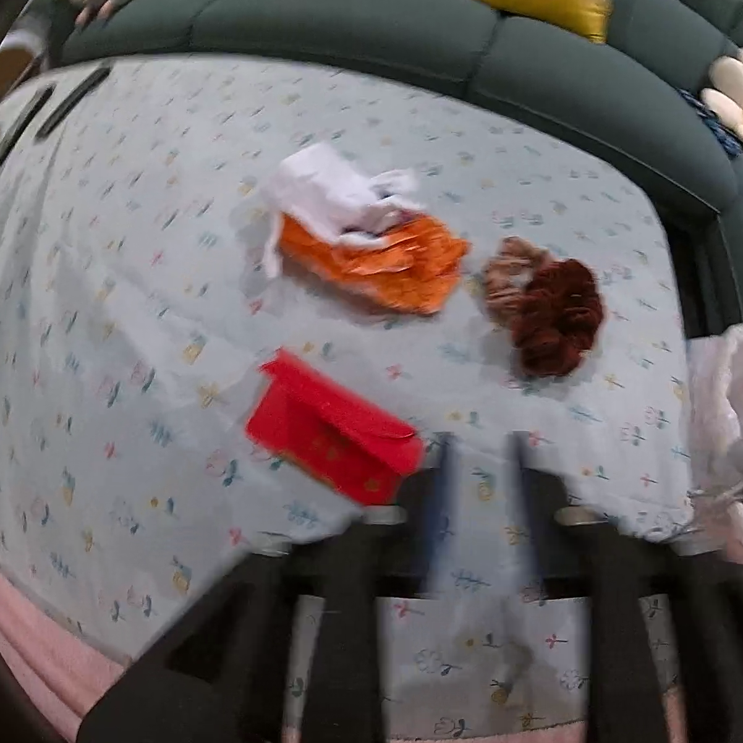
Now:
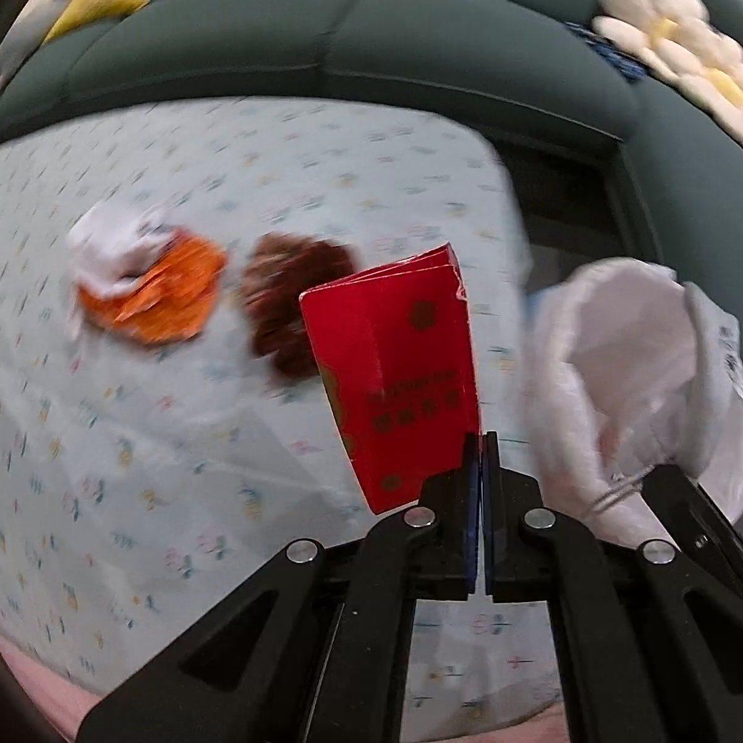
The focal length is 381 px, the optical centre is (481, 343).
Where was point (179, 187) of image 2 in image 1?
[393, 161]
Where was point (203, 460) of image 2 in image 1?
[438, 437]
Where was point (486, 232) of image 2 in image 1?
[662, 282]
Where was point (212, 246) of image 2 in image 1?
[446, 230]
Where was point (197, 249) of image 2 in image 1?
[435, 228]
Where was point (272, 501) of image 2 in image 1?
[506, 485]
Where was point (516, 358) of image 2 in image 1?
[685, 390]
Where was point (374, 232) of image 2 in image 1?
[587, 261]
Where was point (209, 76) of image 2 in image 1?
[355, 61]
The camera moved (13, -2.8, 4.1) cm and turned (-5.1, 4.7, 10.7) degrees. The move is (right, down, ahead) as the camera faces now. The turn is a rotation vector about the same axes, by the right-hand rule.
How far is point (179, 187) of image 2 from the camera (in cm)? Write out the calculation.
Same point in image 1: (393, 161)
Lens distortion: too large to triangulate
Estimated depth ~ 22.8 cm
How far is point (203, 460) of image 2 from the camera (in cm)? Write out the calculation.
Same point in image 1: (438, 437)
Lens distortion: too large to triangulate
Estimated depth ~ 17.4 cm
